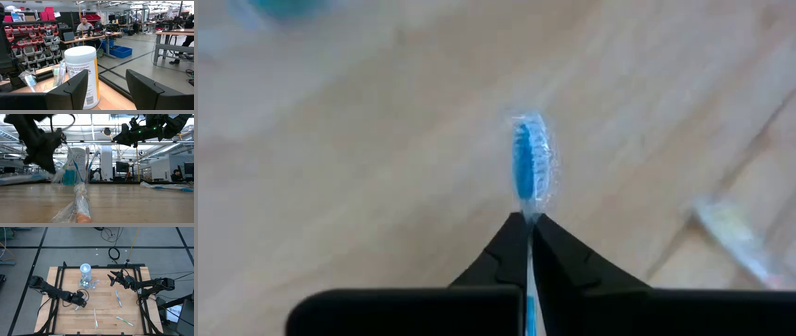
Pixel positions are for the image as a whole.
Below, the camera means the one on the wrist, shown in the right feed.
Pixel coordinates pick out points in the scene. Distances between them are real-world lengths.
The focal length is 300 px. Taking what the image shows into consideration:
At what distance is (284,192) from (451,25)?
0.376 ft

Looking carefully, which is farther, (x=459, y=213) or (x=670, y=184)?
(x=670, y=184)

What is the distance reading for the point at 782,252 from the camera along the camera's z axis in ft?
0.638

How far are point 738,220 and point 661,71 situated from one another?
0.106m

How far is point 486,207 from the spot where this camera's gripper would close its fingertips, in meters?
0.046

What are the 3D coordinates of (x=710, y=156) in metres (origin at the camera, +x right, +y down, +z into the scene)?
(0.134, -0.009, 0.190)

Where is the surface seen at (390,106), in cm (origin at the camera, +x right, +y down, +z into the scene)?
(-5.3, -3.1, 14.8)

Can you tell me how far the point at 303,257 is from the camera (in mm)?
131

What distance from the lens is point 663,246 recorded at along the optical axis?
0.571 ft

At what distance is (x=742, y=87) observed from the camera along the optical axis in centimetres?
20.3

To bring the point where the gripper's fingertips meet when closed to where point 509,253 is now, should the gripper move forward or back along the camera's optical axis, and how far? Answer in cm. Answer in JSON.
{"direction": "back", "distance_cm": 3.6}

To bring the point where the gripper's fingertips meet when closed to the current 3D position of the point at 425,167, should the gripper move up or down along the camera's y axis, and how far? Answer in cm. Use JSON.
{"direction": "up", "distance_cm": 2.1}

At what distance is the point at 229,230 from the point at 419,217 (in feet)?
0.256

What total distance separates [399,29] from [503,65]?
5.6cm

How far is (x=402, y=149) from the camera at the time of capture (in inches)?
5.77

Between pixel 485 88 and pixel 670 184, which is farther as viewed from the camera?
pixel 670 184

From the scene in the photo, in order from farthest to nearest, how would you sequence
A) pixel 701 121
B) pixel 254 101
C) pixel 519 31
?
1. pixel 701 121
2. pixel 519 31
3. pixel 254 101

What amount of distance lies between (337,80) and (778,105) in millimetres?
280

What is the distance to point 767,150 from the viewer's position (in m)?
0.202

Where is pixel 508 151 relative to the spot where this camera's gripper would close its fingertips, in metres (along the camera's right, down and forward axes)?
(-0.006, -0.029, 0.049)

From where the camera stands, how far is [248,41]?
13.6 cm

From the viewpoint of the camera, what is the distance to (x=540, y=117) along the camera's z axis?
166 millimetres

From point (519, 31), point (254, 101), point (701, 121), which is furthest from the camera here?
point (701, 121)

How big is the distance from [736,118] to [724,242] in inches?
3.22

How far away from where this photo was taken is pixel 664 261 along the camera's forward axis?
173 millimetres

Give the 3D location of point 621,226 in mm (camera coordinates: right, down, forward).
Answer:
(68, 31, 169)
